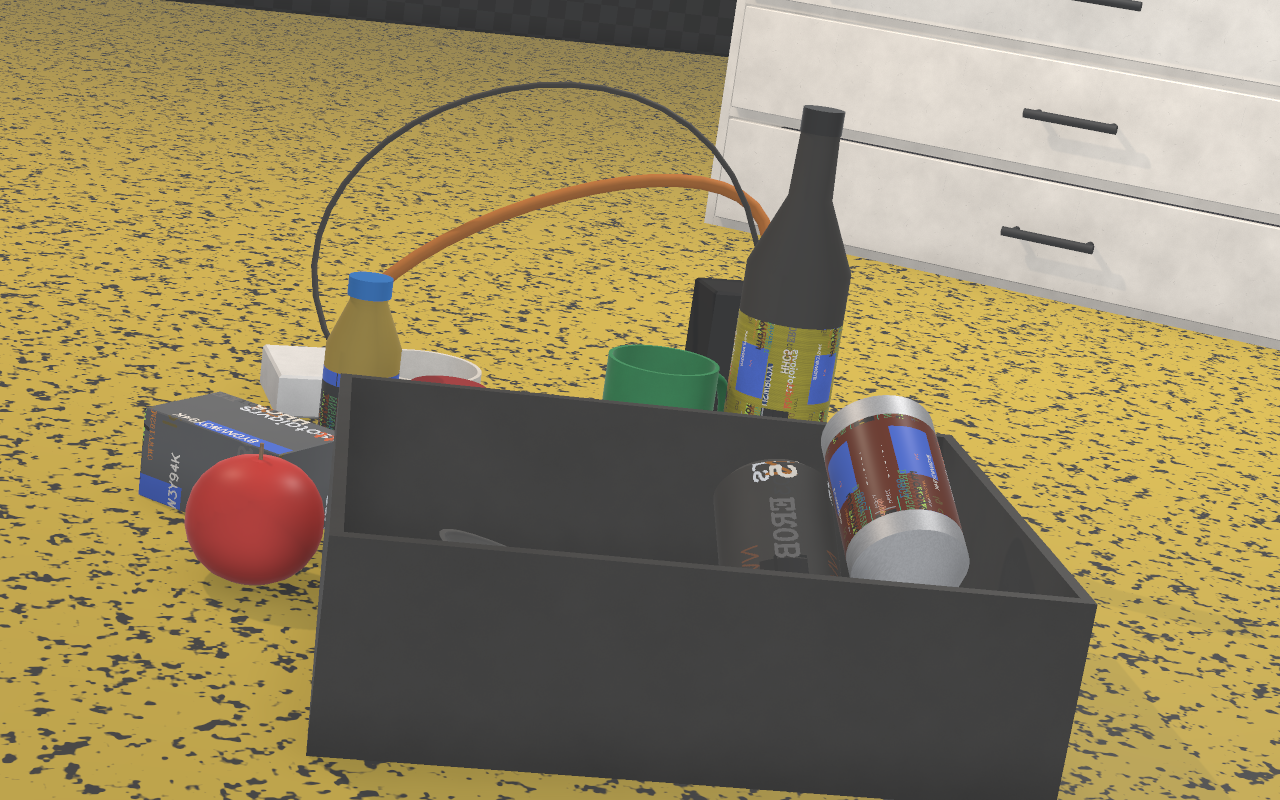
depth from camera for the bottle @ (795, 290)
1.49 m.
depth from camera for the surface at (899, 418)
1.21 m.
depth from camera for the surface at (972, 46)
2.48 m.
